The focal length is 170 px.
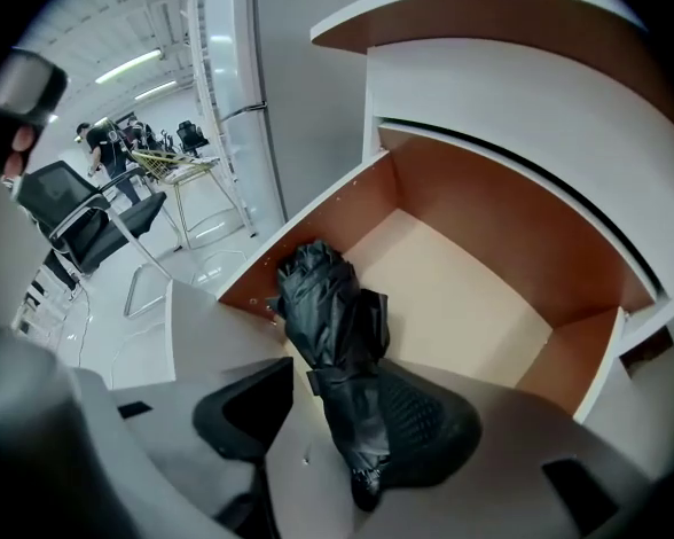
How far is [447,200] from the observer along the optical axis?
163 mm

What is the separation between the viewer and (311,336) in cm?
14.6

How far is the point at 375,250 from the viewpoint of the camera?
236 millimetres

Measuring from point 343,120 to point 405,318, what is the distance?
57.7cm

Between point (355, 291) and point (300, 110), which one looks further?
point (300, 110)

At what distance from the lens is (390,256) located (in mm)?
225

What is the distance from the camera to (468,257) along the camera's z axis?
0.613ft

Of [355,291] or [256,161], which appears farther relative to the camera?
[256,161]

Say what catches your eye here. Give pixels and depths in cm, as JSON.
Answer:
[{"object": "folded black umbrella", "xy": [329, 311], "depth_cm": 14.7}, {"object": "open drawer", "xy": [477, 315], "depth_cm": 15.8}]

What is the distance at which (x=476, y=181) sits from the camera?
0.116m

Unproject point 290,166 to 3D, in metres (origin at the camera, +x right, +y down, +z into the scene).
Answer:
(-0.132, -0.293, 0.445)

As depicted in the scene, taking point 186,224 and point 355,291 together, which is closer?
point 355,291

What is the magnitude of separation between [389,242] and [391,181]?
0.269 ft

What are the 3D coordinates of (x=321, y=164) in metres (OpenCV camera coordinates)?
(-0.049, -0.333, 0.502)

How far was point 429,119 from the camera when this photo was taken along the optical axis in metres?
0.108

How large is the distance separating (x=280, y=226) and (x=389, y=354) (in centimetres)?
51.5

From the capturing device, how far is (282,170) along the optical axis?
43.7 cm

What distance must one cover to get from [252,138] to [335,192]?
35.7 cm
